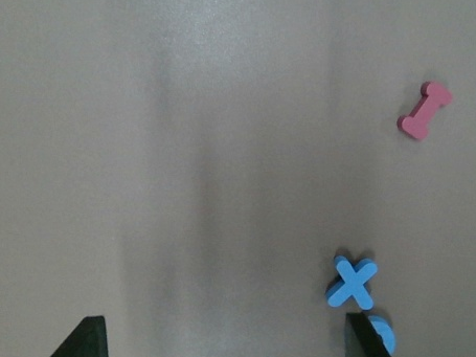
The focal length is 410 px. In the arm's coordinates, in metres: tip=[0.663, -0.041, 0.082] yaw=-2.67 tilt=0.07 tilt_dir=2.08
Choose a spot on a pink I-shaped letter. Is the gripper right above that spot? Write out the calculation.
Pink I-shaped letter: at (435, 97)
Where the gripper would land: (233, 244)
Gap right in the image ≈ 0.117 m
Gap up in the image ≈ 0.087 m
Image right, in the arm's axes = (cos(yaw), sin(yaw)) = (cos(-2.67), sin(-2.67)) = (-0.891, -0.454)
Image up, in the arm's axes = (-sin(yaw), cos(yaw)) = (0.454, -0.891)
Move = gap right × image right + gap up × image up = 0.117 × (-0.891, -0.454) + 0.087 × (0.454, -0.891) = (-0.065, -0.131) m
Target = tip + move = (0.663, -0.041) + (-0.065, -0.131) = (0.598, -0.172) m
Length of the move = √((-0.065)² + (-0.131)²) = 0.146 m
Lined up (within 0.02 m)? 0.146 ≥ 0.02, so no
